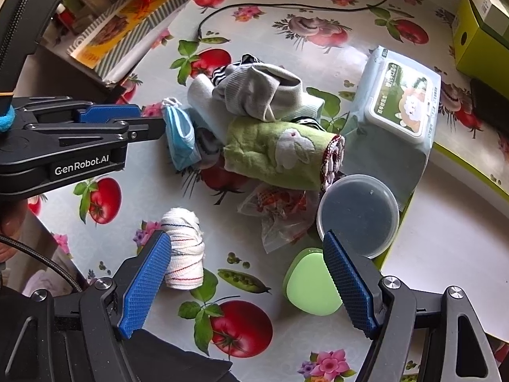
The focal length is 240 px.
Along the viewing direction, how far away is the green cloth at pixel (x=286, y=155)? I need it in inches. Round it.
=> Around 8 inches
will need to grip the green cloth at pixel (x=286, y=155), how wide is it
I need it in inches. Round it.
=> Around 2 inches
